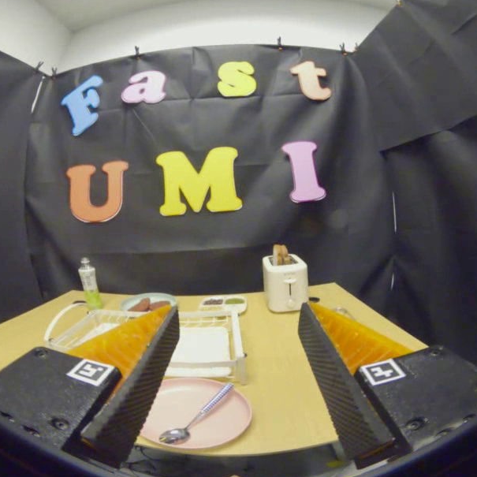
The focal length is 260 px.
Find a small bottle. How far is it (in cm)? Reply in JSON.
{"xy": [90, 282], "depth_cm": 72.3}
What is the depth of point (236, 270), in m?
1.048
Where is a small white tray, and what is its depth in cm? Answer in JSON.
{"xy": [222, 303], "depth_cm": 78.9}
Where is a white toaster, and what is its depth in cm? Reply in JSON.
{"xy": [285, 281], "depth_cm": 71.0}
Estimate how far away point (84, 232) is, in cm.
99.0
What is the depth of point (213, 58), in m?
1.088
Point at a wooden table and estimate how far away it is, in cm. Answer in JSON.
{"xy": [283, 385], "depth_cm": 33.6}
